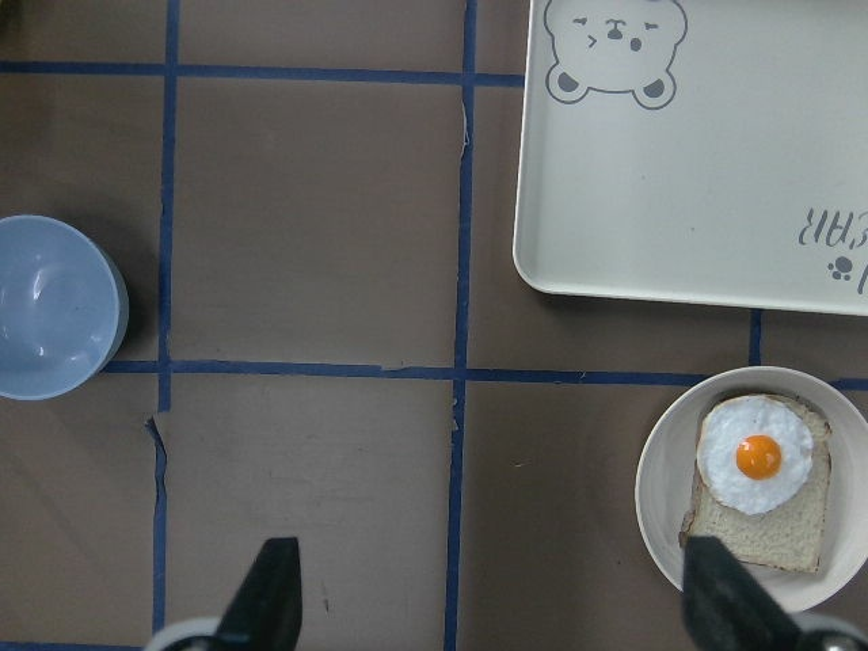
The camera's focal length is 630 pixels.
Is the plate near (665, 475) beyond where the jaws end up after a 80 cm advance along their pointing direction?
Nope.
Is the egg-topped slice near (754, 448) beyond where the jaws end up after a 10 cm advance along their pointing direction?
Yep.
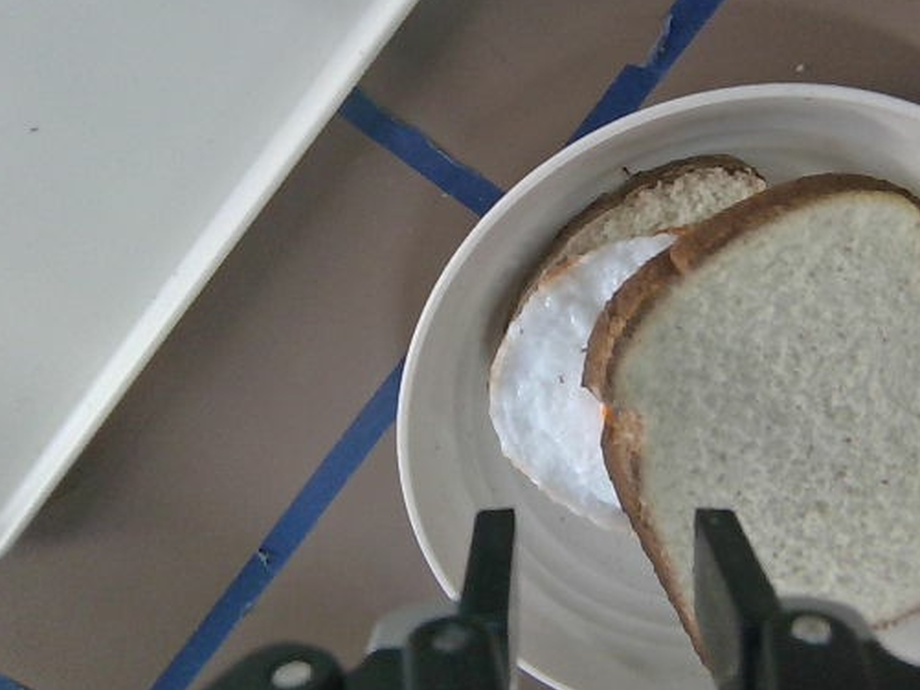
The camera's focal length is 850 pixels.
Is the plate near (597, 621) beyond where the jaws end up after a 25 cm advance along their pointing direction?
Nope.
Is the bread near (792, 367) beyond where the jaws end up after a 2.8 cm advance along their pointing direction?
Yep.
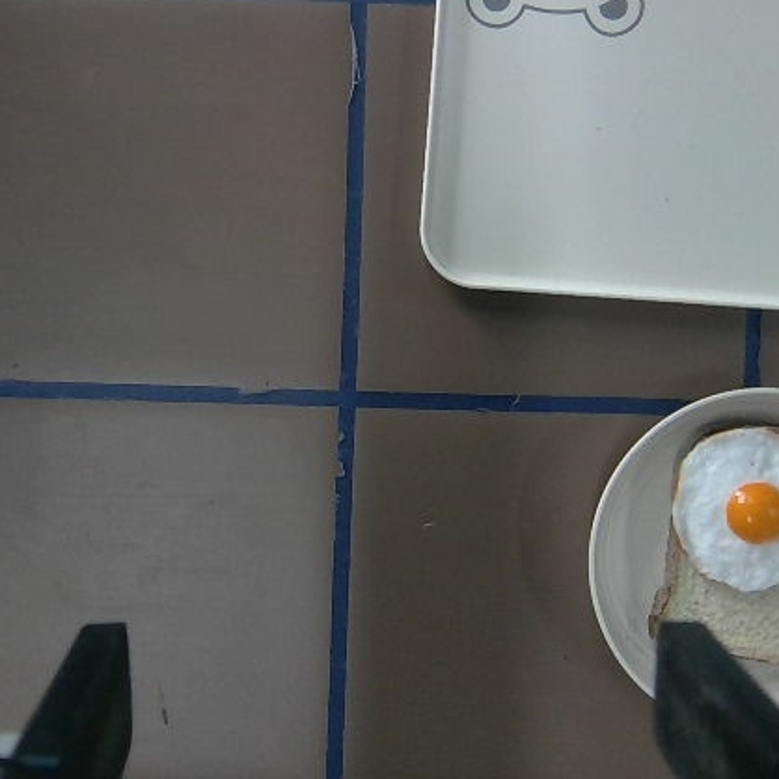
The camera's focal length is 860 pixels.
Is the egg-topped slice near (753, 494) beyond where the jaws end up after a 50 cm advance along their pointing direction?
Nope.
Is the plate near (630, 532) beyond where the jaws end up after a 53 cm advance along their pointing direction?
Nope.
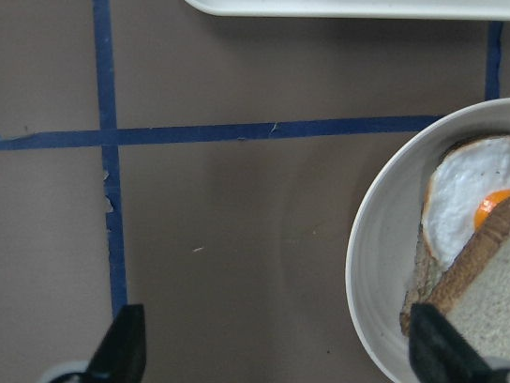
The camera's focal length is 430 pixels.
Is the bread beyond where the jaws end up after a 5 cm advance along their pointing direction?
Yep.
